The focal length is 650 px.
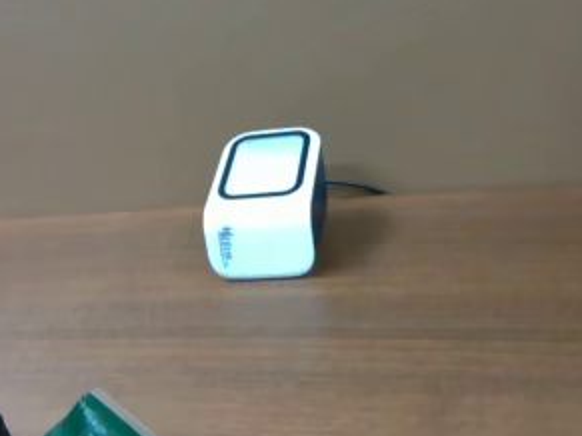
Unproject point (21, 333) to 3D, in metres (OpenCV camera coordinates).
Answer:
(-0.215, 0.092, 0.529)

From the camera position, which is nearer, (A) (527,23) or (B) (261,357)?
(B) (261,357)

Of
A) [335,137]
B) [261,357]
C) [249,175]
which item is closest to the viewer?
[261,357]

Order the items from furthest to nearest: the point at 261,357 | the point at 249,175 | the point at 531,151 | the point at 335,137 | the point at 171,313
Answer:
the point at 335,137 → the point at 531,151 → the point at 249,175 → the point at 171,313 → the point at 261,357

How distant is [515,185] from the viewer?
24.10 inches

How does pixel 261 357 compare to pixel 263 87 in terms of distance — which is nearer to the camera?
pixel 261 357

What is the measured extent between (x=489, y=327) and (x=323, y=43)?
0.305 metres

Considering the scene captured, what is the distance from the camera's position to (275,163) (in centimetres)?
55.6

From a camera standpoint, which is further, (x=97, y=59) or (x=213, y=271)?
(x=97, y=59)

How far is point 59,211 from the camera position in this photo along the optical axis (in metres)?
0.753

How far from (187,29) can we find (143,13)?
45 mm

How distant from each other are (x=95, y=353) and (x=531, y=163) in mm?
415

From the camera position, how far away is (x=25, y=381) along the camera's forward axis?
46.7 centimetres

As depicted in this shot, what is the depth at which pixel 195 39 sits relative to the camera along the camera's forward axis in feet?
2.033

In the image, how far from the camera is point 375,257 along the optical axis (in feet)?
1.768

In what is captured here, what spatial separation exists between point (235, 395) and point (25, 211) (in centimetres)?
46.1

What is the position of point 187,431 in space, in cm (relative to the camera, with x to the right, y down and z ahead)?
(-6.1, 12.6, 38.7)

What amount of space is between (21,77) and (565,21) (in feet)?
1.742

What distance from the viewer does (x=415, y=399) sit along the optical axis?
376 mm

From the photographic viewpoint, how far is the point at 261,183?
0.541 m

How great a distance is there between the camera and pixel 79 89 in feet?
2.211

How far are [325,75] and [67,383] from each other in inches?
13.58

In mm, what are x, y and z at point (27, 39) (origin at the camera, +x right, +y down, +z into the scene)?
(-263, -179, 661)
